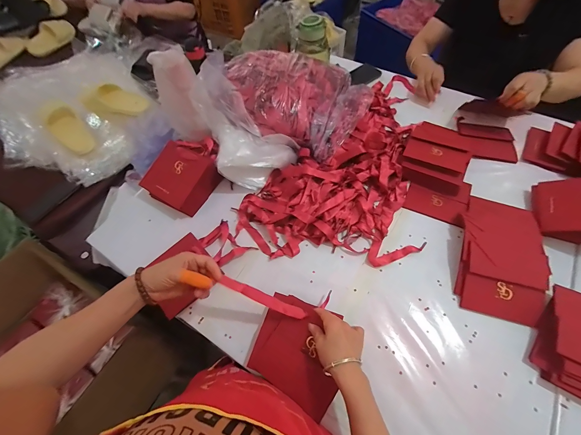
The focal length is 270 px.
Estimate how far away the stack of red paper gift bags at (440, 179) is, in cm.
70.1
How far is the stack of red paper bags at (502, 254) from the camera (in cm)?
55.9
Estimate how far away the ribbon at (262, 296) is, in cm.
44.8
